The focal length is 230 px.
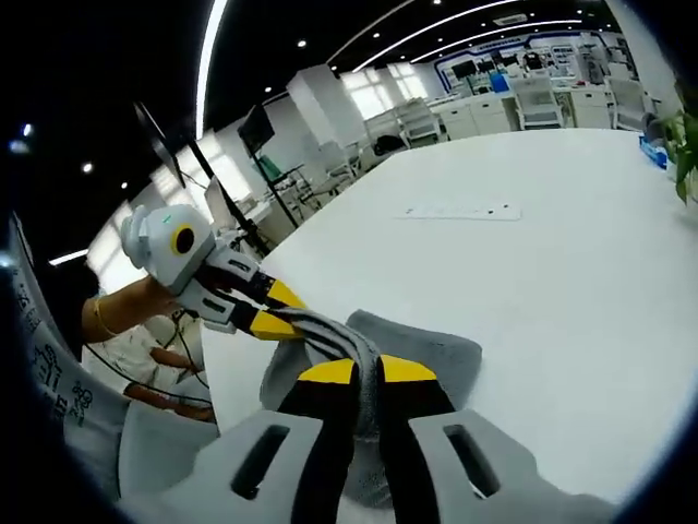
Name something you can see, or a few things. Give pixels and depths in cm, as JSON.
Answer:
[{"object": "thin strip", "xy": [458, 212], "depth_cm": 42.8}]

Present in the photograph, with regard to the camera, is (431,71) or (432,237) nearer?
(432,237)

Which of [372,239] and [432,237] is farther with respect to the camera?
[372,239]

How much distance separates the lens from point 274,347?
370 millimetres

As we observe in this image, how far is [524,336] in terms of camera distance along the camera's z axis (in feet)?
0.61

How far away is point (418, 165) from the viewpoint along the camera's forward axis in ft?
2.62

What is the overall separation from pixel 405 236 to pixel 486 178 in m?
0.26

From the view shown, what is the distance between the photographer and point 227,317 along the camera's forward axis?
0.582 ft

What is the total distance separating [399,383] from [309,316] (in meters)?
0.12

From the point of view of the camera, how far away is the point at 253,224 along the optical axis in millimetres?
966

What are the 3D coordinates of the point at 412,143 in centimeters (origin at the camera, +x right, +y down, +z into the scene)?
(63.4, -137.0, 256.7)

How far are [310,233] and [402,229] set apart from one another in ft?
1.24

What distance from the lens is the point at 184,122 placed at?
2.67 meters

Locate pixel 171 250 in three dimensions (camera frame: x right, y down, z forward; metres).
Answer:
(-0.162, -0.004, 0.148)

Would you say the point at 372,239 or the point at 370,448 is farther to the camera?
the point at 372,239

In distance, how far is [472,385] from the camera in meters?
0.18

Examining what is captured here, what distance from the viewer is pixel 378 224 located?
0.56 m

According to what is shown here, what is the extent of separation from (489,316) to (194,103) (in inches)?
167.35
